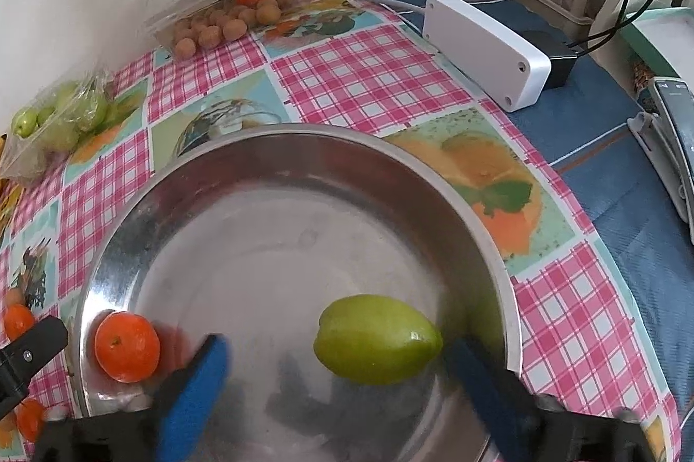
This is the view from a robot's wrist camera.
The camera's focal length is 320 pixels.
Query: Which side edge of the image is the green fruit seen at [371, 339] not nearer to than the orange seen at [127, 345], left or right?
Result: Left.
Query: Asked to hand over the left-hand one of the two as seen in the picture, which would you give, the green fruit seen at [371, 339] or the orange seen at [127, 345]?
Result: The orange.
